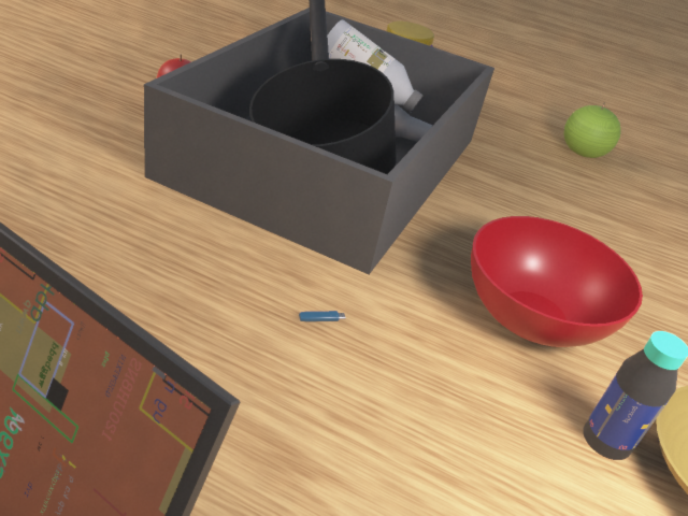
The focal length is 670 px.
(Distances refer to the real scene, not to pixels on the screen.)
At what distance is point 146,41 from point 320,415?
0.803 m

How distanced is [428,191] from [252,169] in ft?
0.825

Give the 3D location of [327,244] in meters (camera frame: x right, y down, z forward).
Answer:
(-0.018, -0.015, 0.741)

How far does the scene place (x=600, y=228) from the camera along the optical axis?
90.2 centimetres

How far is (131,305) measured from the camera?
2.095ft

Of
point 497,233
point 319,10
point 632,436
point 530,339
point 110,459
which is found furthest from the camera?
point 319,10

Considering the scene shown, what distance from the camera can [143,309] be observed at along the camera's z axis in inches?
25.11

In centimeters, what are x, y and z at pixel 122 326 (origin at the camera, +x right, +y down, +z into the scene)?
(-11.7, 3.6, 35.4)

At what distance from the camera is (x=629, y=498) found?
0.563 m

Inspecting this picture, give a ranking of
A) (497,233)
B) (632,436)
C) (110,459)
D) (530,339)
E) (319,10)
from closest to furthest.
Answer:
1. (110,459)
2. (632,436)
3. (530,339)
4. (497,233)
5. (319,10)

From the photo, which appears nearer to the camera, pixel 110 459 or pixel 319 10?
pixel 110 459

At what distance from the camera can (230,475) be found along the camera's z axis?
51.5cm

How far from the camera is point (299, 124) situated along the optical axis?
0.895 meters

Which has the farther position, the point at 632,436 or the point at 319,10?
the point at 319,10

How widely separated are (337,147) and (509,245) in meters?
0.223

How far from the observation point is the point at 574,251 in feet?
2.488

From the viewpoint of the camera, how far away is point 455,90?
100.1 cm

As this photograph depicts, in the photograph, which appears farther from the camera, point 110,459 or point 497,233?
point 497,233

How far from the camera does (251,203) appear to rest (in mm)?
759

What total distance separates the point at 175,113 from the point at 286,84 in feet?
0.544

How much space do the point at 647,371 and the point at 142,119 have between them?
2.294 feet

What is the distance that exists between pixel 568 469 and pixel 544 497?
4.1 centimetres

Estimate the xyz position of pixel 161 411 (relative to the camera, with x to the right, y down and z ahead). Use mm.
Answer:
(-93, 78, 343)
